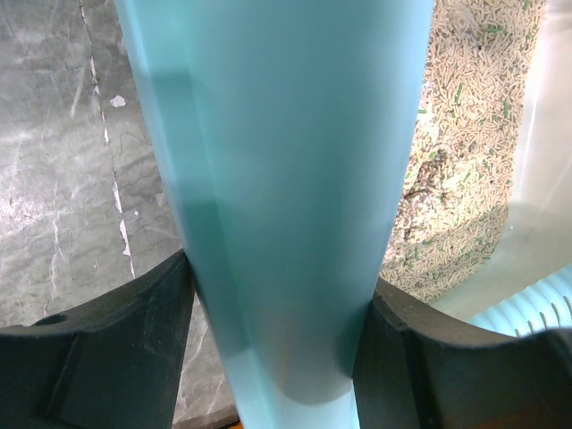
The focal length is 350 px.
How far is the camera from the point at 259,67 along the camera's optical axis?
0.073 m

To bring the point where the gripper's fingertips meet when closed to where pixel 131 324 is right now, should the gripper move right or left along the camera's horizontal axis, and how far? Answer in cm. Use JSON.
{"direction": "left", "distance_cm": 3.1}

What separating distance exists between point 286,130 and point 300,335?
0.064 m

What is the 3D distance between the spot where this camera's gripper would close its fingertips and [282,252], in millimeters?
56

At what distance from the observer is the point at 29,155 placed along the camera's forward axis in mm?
171

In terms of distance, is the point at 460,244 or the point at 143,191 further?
the point at 460,244

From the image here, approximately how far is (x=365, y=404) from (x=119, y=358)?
0.230 feet

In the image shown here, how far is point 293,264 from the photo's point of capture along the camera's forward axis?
9.5 centimetres

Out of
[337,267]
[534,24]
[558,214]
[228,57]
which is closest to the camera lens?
[228,57]

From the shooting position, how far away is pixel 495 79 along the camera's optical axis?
0.890 feet

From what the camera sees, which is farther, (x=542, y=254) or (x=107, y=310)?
(x=542, y=254)

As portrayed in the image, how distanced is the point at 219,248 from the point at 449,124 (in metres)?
0.233

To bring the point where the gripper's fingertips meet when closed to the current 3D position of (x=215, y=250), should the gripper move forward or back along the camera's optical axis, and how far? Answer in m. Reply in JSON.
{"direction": "back", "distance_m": 0.043}

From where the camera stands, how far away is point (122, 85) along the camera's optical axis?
0.177 m

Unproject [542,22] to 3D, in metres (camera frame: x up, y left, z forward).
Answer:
(0.151, -0.201, 0.270)

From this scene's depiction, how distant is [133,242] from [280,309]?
0.135m

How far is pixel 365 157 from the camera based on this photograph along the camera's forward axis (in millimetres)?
80

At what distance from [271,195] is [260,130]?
1.6 centimetres

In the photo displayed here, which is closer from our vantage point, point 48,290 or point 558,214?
point 48,290

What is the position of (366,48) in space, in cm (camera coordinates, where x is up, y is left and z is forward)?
(3.3, -1.6, 6.8)

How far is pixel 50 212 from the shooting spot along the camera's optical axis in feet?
0.600

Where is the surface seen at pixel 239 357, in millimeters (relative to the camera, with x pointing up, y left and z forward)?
(-52, 17, 129)

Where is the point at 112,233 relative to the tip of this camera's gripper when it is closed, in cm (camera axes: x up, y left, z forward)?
(0.8, 9.3, 5.0)

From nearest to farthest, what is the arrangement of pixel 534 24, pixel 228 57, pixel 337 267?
pixel 228 57 < pixel 337 267 < pixel 534 24

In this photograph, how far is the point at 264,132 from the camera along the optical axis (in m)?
0.079

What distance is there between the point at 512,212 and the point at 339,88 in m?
0.329

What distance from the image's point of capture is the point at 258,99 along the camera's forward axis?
76 mm
